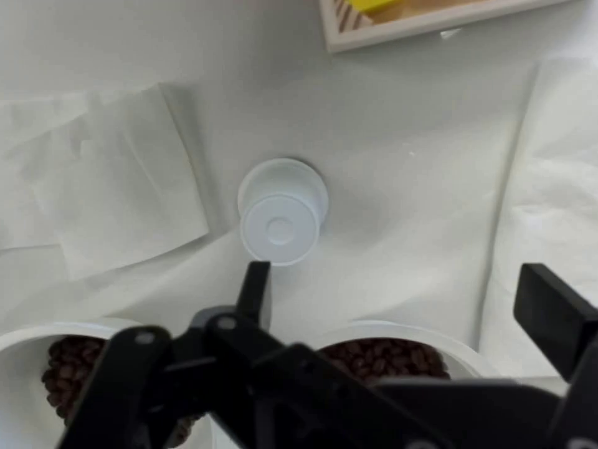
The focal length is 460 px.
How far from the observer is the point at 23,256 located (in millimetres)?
273

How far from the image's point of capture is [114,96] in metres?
0.240

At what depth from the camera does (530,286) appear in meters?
0.147

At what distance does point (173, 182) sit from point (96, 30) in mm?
84

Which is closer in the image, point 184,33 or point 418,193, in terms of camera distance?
point 184,33

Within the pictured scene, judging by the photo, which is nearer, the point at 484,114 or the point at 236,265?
the point at 484,114

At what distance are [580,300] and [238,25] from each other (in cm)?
19.2

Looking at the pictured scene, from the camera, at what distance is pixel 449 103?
23.7cm

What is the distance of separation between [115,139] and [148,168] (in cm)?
2.1

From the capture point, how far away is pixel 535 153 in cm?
23.5

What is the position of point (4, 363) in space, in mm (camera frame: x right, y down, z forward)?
(-162, 76, 253)

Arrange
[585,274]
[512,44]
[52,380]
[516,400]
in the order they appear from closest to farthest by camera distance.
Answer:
[516,400] < [512,44] < [585,274] < [52,380]

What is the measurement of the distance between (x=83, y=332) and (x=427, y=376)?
19.0 centimetres

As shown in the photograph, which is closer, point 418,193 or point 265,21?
point 265,21

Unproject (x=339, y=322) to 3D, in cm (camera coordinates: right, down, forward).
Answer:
(2.5, 6.1, 28.1)

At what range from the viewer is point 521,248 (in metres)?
0.252

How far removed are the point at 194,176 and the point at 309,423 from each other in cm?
18.9

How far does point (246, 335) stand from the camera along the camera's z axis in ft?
0.361

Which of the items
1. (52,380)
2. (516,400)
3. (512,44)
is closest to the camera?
(516,400)

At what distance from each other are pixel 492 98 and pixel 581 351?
0.501ft

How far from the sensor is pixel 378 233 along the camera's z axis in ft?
0.858

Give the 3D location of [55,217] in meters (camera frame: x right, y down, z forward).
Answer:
(-0.136, -0.004, 0.257)

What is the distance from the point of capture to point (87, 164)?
0.240 meters
